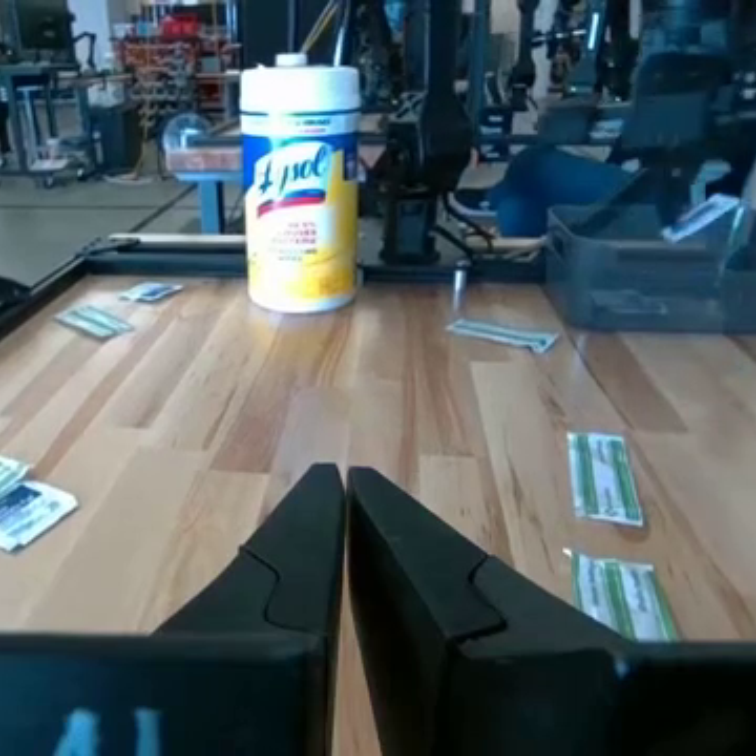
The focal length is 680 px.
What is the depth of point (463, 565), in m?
0.072
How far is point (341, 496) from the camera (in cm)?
9.2
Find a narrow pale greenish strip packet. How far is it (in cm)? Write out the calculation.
Location: (618, 597)
Endpoints: (575, 591), (666, 606)
Span in the image = √((666 − 575)² + (606 − 591)²) = 92 px
Actual span ≈ 4.0 cm
Depth = focal length × actual span / span in the image = 680 × 4.0 / 92 = 29.6 cm
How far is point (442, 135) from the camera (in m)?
0.648
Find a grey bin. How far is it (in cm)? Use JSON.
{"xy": [712, 284], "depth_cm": 55.6}
